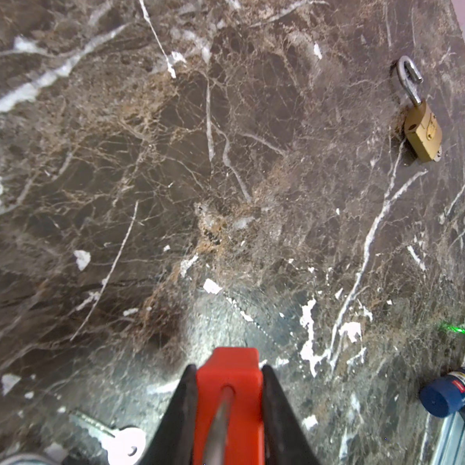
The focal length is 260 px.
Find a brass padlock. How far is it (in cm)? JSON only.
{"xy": [422, 126], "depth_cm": 25.4}
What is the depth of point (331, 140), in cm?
21.2
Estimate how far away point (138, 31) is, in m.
0.140
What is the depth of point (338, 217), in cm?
21.2
